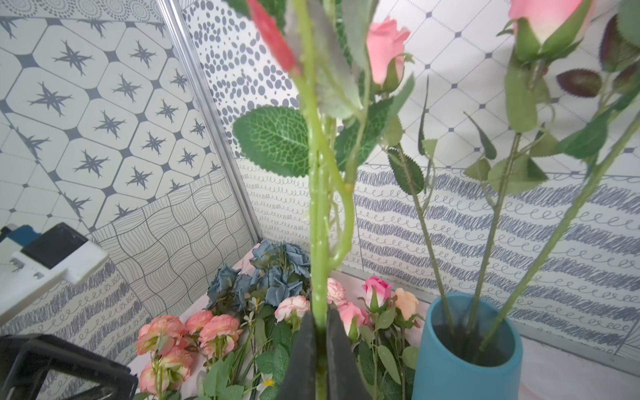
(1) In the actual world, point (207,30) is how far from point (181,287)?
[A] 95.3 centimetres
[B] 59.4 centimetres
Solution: [B]
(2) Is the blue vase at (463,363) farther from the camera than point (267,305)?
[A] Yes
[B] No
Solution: [B]
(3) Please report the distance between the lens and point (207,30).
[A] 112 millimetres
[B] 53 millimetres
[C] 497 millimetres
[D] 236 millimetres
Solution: [C]
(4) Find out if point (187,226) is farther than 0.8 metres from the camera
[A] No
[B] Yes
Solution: [A]
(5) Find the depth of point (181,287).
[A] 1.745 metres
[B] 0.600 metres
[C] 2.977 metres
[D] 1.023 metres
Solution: [B]
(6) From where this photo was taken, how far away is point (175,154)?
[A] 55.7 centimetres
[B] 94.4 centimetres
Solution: [A]
